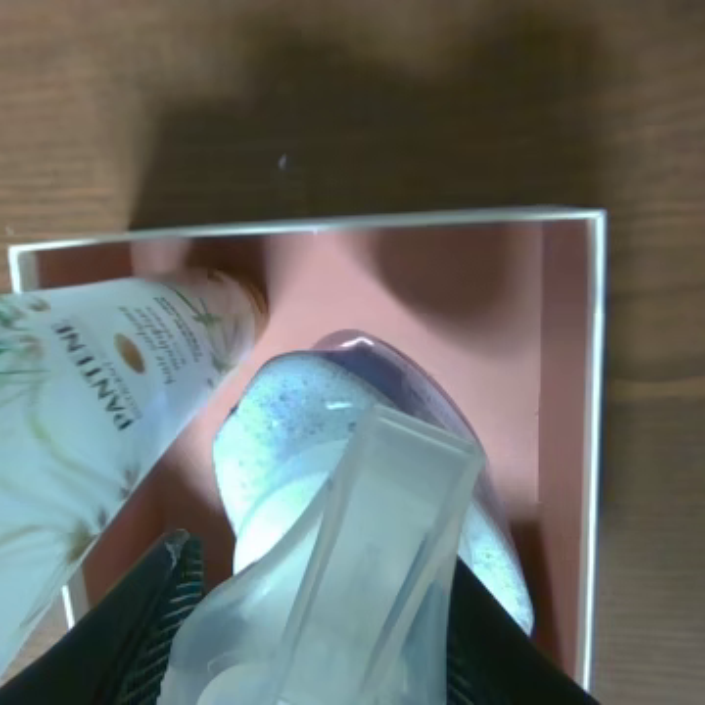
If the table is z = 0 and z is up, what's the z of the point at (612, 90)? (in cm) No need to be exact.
roughly 0 centimetres
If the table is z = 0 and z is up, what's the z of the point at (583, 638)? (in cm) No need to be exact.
roughly 9 centimetres
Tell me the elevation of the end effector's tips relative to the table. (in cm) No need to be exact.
roughly 21 centimetres
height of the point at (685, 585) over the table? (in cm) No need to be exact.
roughly 0 centimetres
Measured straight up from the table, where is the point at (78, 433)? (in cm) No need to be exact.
roughly 16 centimetres
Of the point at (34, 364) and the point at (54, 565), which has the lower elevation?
the point at (34, 364)
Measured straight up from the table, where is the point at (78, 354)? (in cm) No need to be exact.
roughly 14 centimetres
